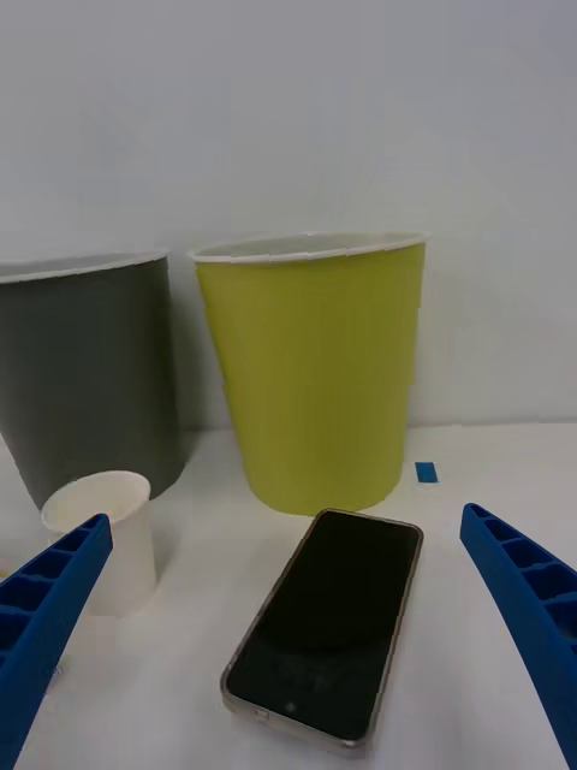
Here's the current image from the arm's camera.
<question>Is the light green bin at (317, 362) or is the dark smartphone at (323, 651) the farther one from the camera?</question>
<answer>the light green bin</answer>
